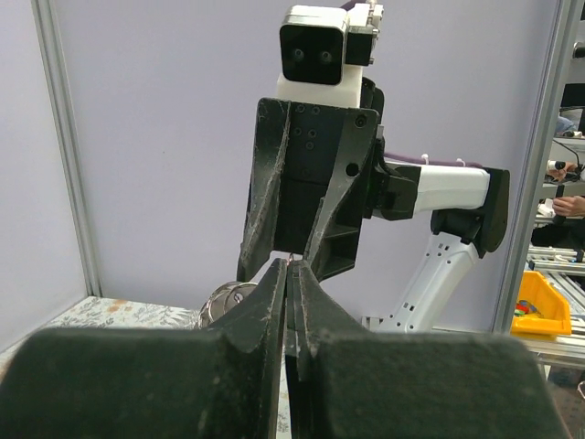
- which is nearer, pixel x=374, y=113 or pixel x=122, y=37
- Pixel x=374, y=113.
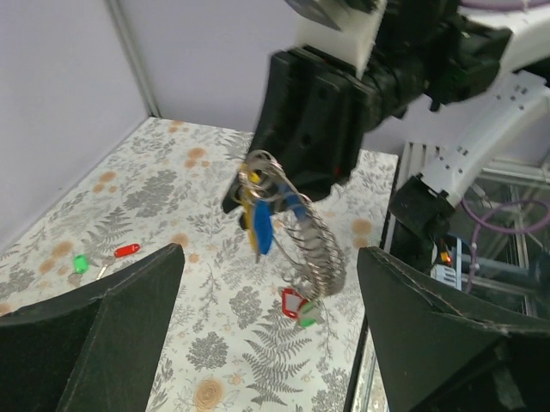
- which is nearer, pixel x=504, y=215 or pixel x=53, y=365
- Pixel x=53, y=365.
